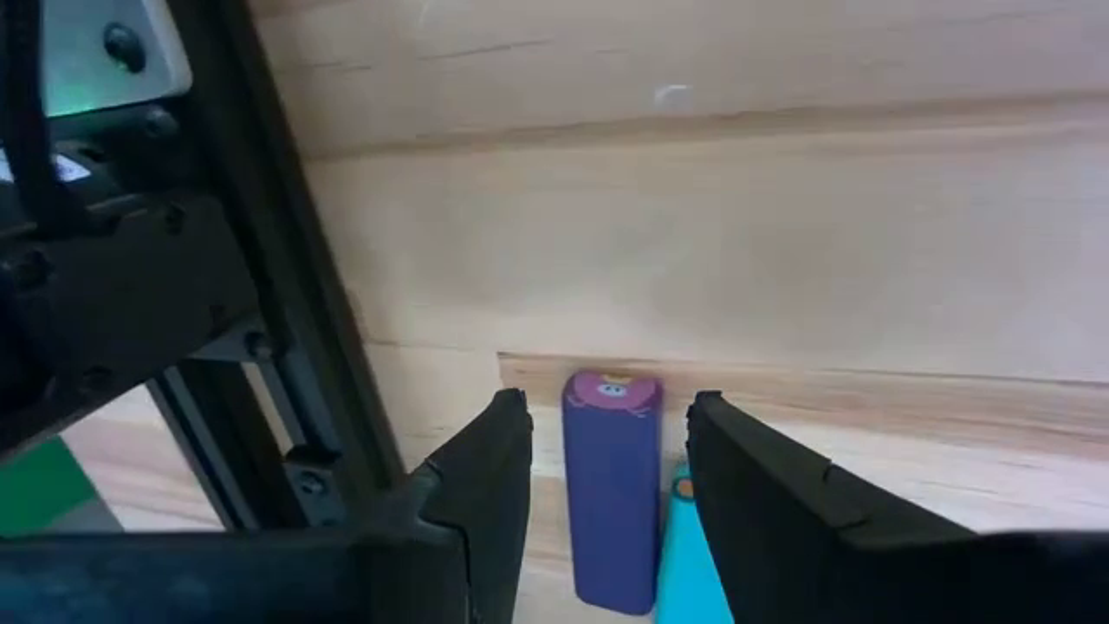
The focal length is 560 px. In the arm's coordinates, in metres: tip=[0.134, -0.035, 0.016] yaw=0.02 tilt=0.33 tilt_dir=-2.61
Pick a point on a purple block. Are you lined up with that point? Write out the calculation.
Purple block: at (610, 401)
Going straight down, the gripper lands at: (640, 330)
Offset right in the picture ≈ -0.004 m
Offset up in the picture ≈ -0.015 m
Picture right, in the arm's axes = (cos(yaw), sin(yaw)) = (cos(0.02), sin(0.02)) = (1.000, 0.020)
Picture up, in the arm's axes = (-sin(yaw), cos(yaw)) = (-0.020, 1.000)
Move = offset right × picture right + offset up × picture up = -0.004 × (1.000, 0.020) + (-0.015) × (-0.020, 1.000) = (-0.004, -0.015) m
Target = tip + move = (0.134, -0.035) + (-0.004, -0.015) = (0.130, -0.050) m
Length of the move = √((-0.004)² + (-0.015)²) = 0.016 m
Lined up (within 0.02 m)? 0.016 < 0.02, so yes
